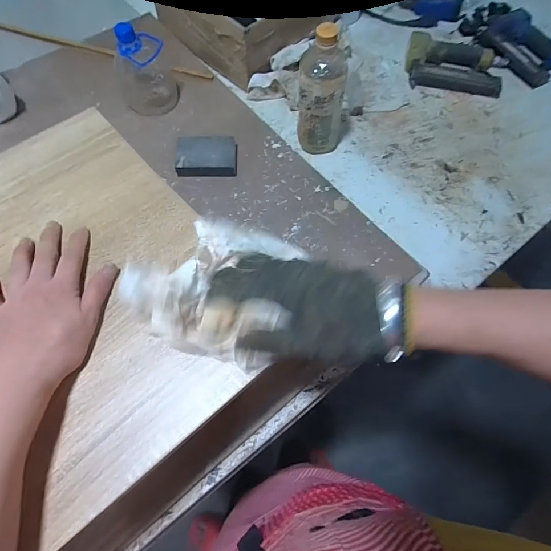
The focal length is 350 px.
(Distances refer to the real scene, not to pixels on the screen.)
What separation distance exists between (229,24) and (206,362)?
23.77 inches

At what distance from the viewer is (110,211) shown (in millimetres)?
380

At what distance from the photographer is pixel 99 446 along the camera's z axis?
27.9cm

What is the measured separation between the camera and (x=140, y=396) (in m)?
0.30

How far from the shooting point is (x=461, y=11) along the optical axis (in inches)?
32.88

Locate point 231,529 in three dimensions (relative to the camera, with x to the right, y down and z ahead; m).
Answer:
(-0.069, 0.399, 0.543)

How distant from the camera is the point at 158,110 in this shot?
0.66 meters

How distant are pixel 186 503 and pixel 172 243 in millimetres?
303

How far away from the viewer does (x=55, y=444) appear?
27.8cm

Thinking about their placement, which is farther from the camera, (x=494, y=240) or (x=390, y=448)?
(x=390, y=448)

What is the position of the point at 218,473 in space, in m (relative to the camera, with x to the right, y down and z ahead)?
(-0.069, 0.237, 0.414)

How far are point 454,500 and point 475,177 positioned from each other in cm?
97.4

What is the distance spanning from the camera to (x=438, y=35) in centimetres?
82.9

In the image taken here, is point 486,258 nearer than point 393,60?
Yes

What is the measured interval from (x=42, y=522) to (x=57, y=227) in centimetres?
26.0

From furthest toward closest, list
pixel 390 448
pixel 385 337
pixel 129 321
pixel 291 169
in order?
pixel 390 448 → pixel 291 169 → pixel 129 321 → pixel 385 337

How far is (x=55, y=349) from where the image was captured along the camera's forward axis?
274 millimetres

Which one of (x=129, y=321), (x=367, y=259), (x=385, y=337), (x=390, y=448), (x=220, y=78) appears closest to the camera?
(x=385, y=337)

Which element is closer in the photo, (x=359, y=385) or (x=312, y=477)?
(x=312, y=477)

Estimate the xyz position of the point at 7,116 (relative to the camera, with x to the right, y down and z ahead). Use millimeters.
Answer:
(-489, -289, 630)

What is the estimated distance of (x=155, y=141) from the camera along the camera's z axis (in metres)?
0.63

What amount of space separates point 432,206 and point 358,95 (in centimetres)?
26.7

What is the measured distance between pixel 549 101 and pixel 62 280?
954mm
